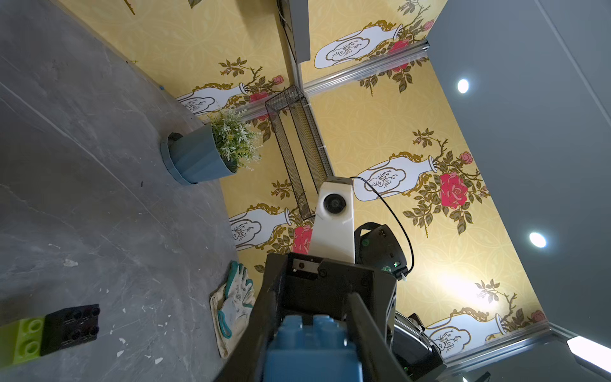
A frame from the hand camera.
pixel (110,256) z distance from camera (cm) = 31.0
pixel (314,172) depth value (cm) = 81.1
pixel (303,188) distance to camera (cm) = 83.0
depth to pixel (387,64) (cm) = 85.4
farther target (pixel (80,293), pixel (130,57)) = pixel (130,57)
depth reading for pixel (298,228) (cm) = 81.4
